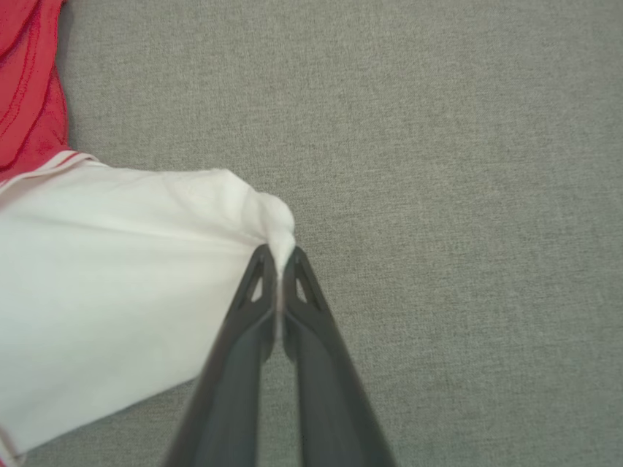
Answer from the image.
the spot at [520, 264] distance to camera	19.9 cm.
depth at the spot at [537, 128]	21.5 cm.
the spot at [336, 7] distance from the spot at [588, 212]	18.6 cm.
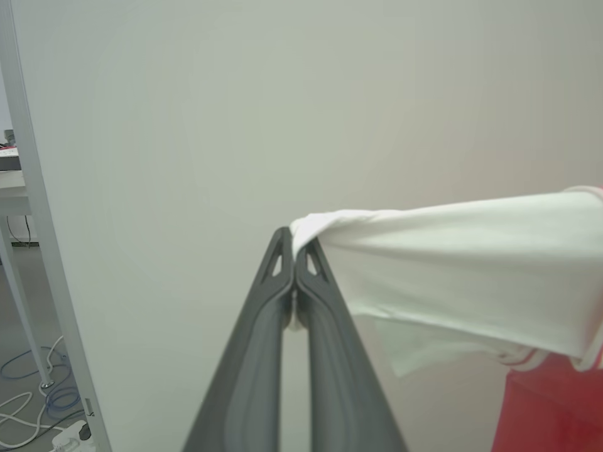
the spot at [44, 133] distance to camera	29.2 cm.
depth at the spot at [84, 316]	36.7 cm.
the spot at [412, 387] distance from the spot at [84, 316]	41.0 cm.
